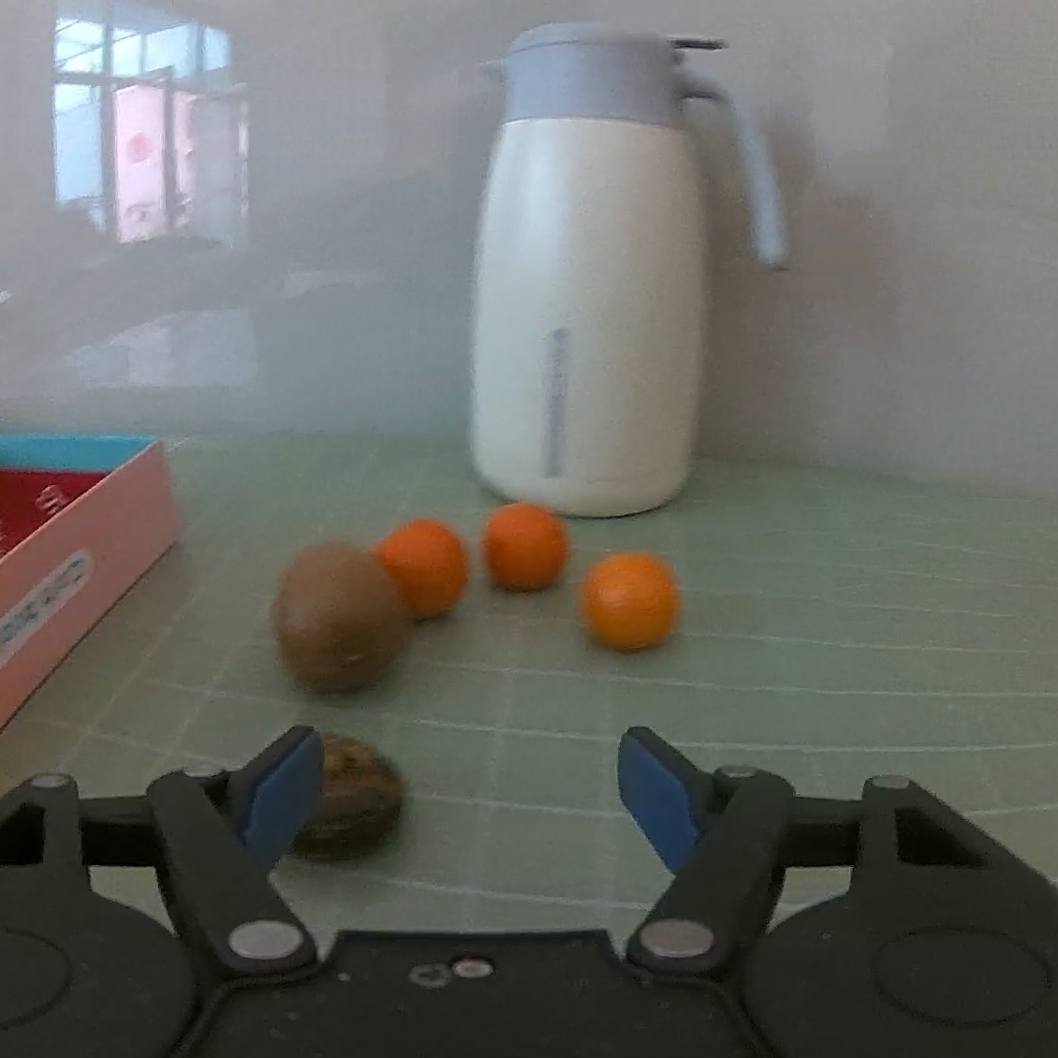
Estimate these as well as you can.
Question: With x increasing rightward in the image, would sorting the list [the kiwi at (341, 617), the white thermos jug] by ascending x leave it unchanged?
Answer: Yes.

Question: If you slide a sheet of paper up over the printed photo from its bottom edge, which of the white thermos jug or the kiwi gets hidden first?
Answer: The kiwi.

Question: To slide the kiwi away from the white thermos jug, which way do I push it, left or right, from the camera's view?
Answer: Left.

